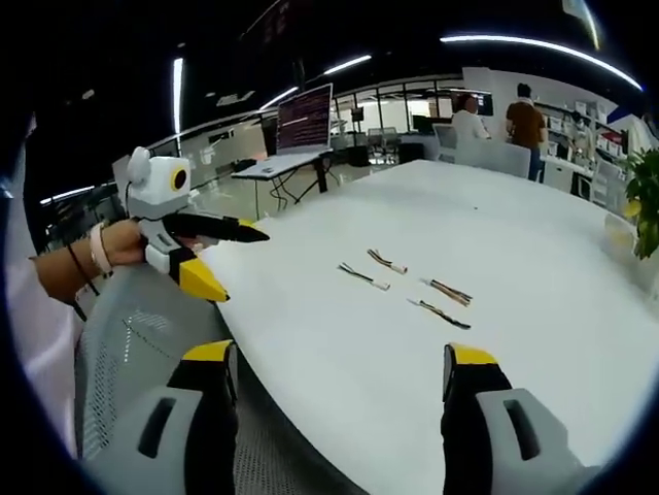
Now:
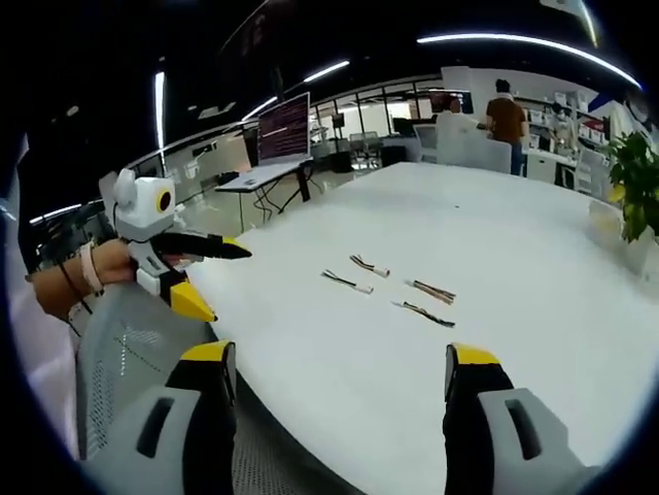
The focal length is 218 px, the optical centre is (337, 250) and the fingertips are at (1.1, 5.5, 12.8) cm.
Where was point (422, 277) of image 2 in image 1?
[439, 277]
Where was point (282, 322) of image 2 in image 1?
[295, 312]
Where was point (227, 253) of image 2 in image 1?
[242, 236]
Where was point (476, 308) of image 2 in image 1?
[490, 309]
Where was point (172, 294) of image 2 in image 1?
[181, 271]
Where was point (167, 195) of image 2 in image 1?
[182, 173]
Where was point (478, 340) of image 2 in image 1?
[485, 343]
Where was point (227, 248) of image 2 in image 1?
[243, 230]
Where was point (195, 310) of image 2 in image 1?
[205, 289]
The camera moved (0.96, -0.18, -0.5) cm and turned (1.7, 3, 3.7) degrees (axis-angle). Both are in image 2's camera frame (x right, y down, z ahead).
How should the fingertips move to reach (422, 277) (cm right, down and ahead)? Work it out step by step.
Match in image 1: (439, 277)
Lens distortion: small
Without the rotation = (439, 277) rotated by (-1.7, -3, -3.7) degrees = (427, 277)
Parallax in x = 427 - 422 = 5 px, too small to triangulate
Estimated depth ≈ 32.1 cm
Right of the camera ≈ 13.3 cm
Down from the camera ≈ 4.2 cm
From the fingertips = (right, down, depth) - fingertips = (13.3, 4.2, 32.1) - (1.1, 5.5, 12.8) = (12.2, -1.3, 19.3) cm
Between the fingers? no
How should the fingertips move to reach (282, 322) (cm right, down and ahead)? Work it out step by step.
Match in image 1: (295, 312)
Lens distortion: small
Without the rotation = (295, 312) rotated by (-1.7, -3, -3.7) degrees = (287, 323)
Parallax in x = 287 - 282 = 5 px, too small to triangulate
Estimated depth ≈ 29.5 cm
Right of the camera ≈ -7.9 cm
Down from the camera ≈ 10.3 cm
From the fingertips = (right, down, depth) - fingertips = (-7.9, 10.3, 29.5) - (1.1, 5.5, 12.8) = (-9.0, 4.8, 16.7) cm
Between the fingers? no
